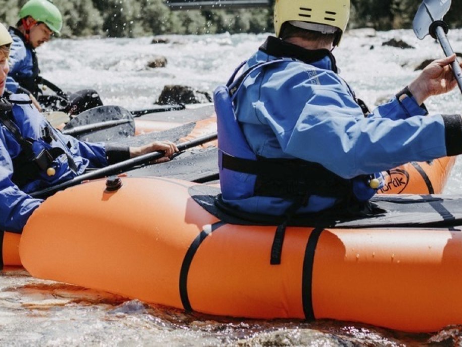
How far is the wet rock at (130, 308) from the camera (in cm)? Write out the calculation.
Endpoints: (110, 311), (146, 309)
Physical span ≈ 12.7 cm
Span in the image = √((146 − 110)² + (311 − 309)²) = 36 px
Focal length ≈ 920 px
Distance from the camera = focal length × physical span / span in the image = 920 × 12.7 / 36 = 324.6 cm
